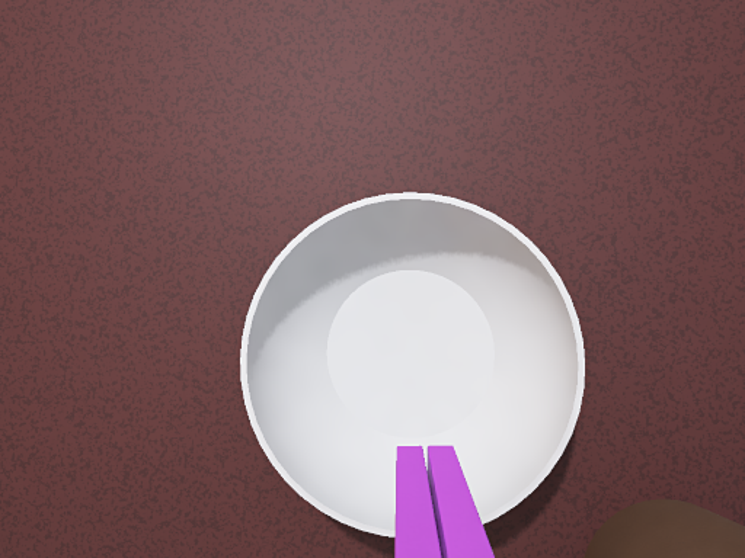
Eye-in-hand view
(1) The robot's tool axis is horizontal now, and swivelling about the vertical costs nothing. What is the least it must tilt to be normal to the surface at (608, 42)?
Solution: 90°.
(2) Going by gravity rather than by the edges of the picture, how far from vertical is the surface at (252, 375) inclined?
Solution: 10°.
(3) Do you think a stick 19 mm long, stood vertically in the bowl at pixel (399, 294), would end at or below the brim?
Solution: Yes.
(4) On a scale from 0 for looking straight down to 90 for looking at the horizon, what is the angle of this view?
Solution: 6°.
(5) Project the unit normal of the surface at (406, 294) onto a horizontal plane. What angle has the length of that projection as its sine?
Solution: 0°.
